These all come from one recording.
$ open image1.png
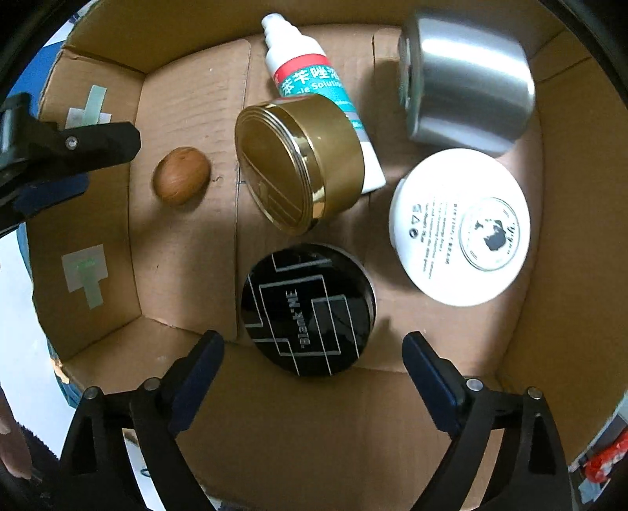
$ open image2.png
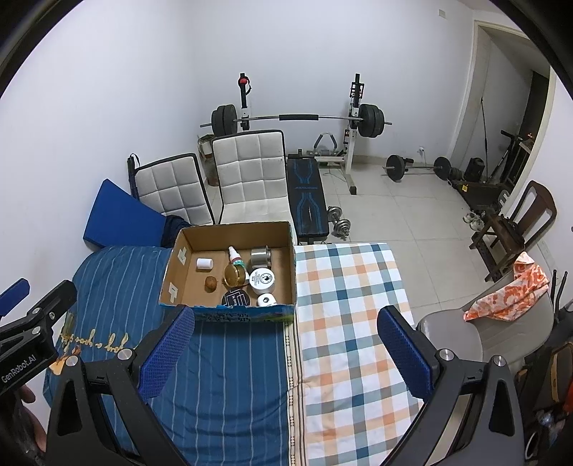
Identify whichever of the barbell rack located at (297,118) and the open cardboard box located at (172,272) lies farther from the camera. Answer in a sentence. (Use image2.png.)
From the camera's viewpoint, the farther of the barbell rack located at (297,118) and the open cardboard box located at (172,272) is the barbell rack.
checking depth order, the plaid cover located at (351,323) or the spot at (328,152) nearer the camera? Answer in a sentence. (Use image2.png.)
Between the spot at (328,152) and the plaid cover located at (351,323), the nearer to the camera turns out to be the plaid cover located at (351,323).
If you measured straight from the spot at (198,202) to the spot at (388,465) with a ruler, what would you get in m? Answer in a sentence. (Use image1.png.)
The straight-line distance between the spot at (198,202) and the spot at (388,465) is 0.185 meters.
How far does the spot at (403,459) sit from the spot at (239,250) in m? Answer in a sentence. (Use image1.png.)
The segment joining the spot at (239,250) and the spot at (403,459) has a length of 0.150 meters.
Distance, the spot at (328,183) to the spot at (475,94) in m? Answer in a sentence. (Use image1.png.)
Measured point to point, the spot at (328,183) and the spot at (475,94) are 0.056 meters apart.
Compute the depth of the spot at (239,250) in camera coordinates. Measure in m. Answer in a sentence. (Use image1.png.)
The z-distance from the camera to the spot at (239,250) is 0.138 meters.
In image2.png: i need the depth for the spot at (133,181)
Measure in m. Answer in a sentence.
The estimated depth of the spot at (133,181) from the camera is 0.916 meters.
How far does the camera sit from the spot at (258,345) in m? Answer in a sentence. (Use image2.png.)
As far as I can tell, the spot at (258,345) is 0.492 meters from the camera.
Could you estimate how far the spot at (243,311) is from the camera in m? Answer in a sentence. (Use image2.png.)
The distance between the lens and the spot at (243,311) is 0.460 meters.
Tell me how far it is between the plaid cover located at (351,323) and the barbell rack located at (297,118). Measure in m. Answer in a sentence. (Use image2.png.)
The direct distance between the plaid cover located at (351,323) and the barbell rack located at (297,118) works out to 1.641 meters.
